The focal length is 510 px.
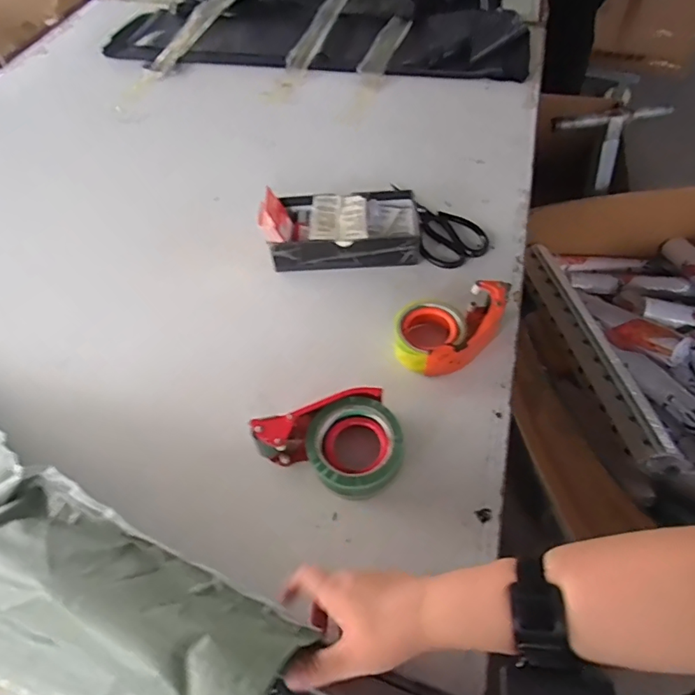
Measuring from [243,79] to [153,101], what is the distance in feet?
0.644

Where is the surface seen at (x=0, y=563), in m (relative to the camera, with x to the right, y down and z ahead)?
(-0.302, 0.188, 0.449)

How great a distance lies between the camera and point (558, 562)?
0.361 meters

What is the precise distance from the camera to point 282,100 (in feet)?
3.462

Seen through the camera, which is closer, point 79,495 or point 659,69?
point 79,495

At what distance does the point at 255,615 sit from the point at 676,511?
85.6 cm

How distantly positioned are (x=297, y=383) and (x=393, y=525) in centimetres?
21.8

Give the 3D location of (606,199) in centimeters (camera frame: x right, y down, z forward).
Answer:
(61.9, -35.4, 120.2)

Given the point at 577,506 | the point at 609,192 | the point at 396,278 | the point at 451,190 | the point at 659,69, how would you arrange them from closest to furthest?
1. the point at 396,278
2. the point at 451,190
3. the point at 577,506
4. the point at 609,192
5. the point at 659,69

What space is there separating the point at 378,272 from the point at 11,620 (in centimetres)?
57.3

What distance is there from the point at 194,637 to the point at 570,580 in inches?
10.80

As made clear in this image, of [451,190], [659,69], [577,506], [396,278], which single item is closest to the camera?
[396,278]

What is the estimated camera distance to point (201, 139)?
39.06 inches

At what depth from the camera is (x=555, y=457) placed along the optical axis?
984 mm

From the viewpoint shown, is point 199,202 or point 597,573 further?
point 199,202

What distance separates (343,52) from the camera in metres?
1.120

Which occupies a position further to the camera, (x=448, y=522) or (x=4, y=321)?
(x=4, y=321)

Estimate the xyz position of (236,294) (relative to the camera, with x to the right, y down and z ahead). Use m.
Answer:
(-0.165, -0.079, 0.758)

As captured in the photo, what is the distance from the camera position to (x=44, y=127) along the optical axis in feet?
3.489

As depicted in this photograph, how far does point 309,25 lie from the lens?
116.7 cm

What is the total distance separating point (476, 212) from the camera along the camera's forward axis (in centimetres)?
81.6

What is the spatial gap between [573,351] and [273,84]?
0.855m

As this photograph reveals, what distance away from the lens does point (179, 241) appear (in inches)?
33.56
